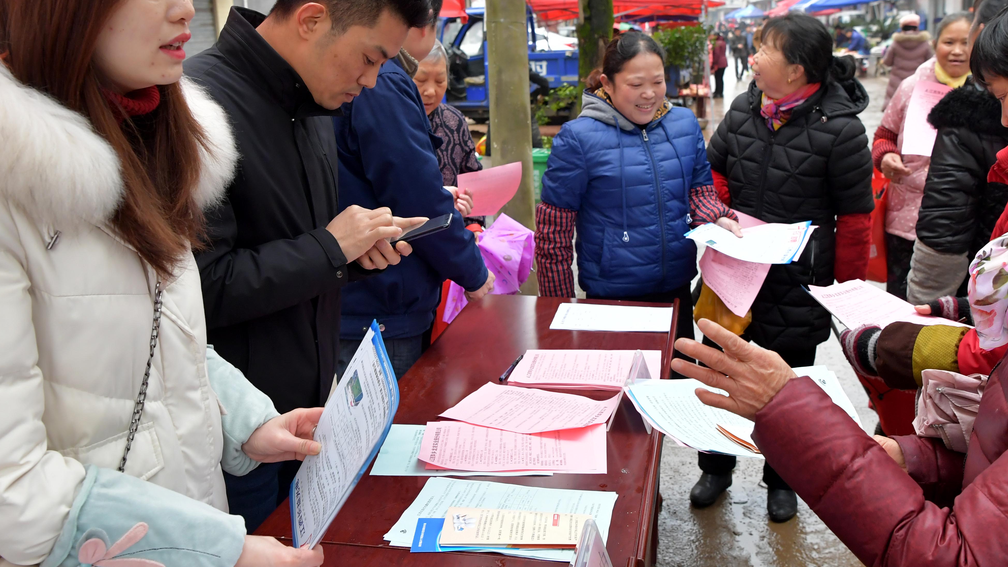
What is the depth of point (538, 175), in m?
5.59
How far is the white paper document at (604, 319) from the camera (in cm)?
241.4
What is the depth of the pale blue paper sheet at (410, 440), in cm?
160.4
